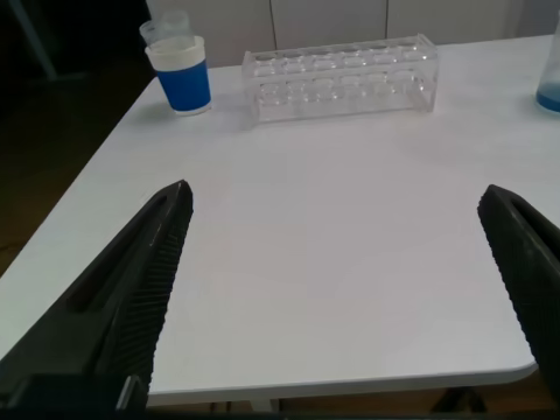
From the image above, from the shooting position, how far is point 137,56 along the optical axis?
3.459 metres

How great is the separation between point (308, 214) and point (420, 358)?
0.529 feet

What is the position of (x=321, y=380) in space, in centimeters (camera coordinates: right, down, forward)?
(2.6, 10.4, 22.9)

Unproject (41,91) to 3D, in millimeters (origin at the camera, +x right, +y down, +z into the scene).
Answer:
(-1828, -910, 2973)

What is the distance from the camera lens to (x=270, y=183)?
39.5cm

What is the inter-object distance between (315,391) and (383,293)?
0.084m

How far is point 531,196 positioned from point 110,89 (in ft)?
9.949

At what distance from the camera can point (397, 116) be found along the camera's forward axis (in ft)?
1.543

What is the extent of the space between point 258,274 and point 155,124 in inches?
12.94

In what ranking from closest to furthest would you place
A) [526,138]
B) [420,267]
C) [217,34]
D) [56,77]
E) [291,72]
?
[420,267] < [526,138] < [291,72] < [217,34] < [56,77]

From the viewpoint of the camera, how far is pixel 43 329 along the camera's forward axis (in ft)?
0.233

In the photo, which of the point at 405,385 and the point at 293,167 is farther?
the point at 293,167

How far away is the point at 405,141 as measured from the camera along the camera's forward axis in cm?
42.5

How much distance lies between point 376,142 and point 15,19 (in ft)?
12.200

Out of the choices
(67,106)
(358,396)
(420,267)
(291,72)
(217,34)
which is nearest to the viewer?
(358,396)

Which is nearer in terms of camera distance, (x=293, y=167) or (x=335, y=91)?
(x=293, y=167)

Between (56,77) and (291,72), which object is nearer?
(291,72)

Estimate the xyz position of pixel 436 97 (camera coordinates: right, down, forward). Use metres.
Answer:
(0.212, -0.152, 0.496)

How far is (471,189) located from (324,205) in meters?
0.140

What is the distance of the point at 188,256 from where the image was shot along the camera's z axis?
32.8 centimetres

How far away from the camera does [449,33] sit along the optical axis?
1154mm

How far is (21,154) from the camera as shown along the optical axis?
2.235 metres

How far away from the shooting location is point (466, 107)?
0.469 meters
